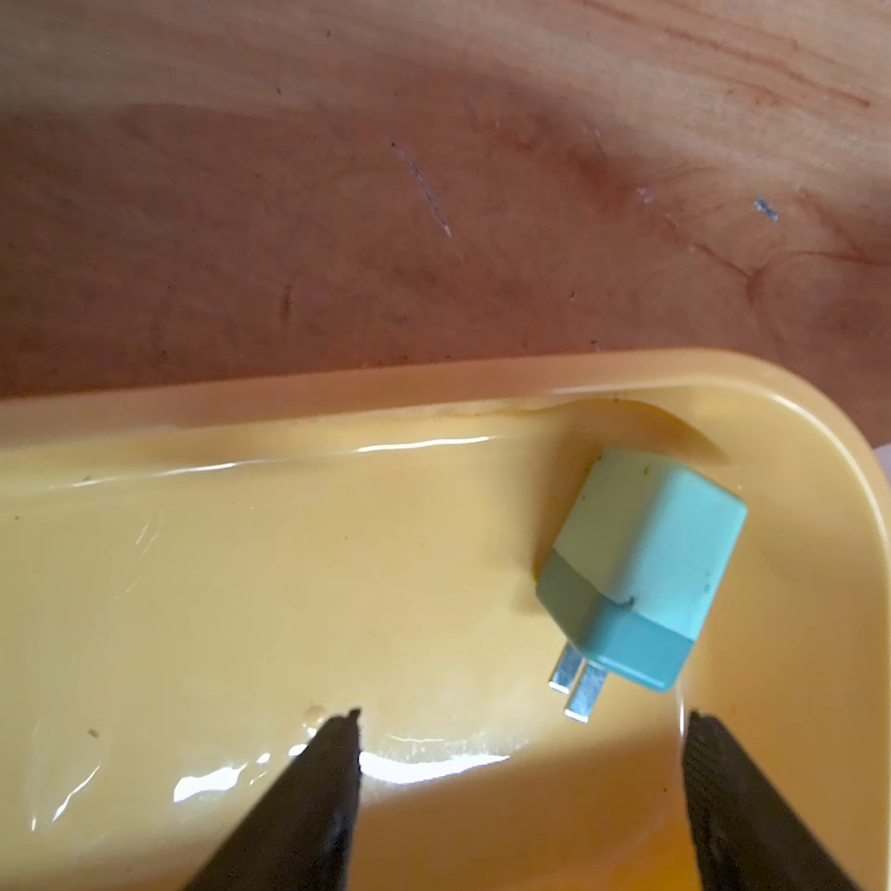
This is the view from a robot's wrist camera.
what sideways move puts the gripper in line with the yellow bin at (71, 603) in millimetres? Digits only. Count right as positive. -103
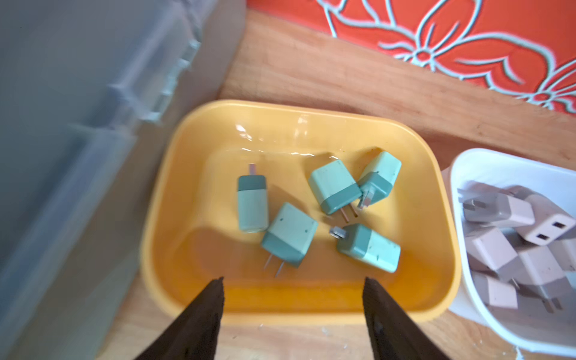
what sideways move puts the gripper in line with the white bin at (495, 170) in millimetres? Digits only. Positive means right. 237
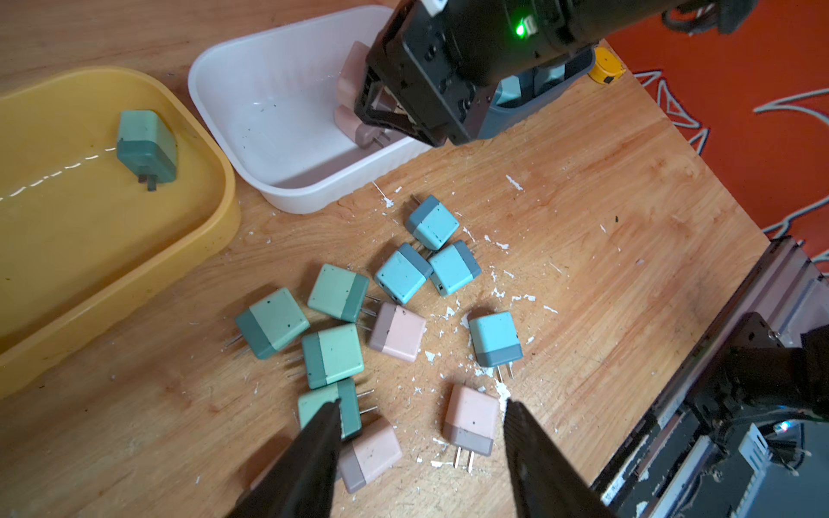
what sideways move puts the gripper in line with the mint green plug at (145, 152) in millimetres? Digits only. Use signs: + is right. -229
